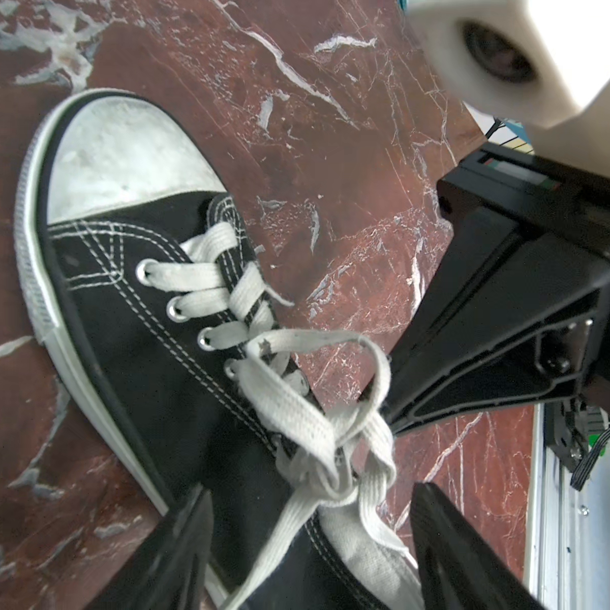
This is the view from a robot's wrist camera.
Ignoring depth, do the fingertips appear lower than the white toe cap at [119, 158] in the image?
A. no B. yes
B
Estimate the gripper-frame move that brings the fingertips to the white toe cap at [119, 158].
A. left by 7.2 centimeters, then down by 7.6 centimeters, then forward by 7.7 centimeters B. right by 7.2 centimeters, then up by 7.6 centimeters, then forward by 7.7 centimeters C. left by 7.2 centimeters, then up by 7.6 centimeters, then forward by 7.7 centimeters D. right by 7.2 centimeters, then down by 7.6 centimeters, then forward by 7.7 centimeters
C
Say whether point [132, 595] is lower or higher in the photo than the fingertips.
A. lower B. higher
A
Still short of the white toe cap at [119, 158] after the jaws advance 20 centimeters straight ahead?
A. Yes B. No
B
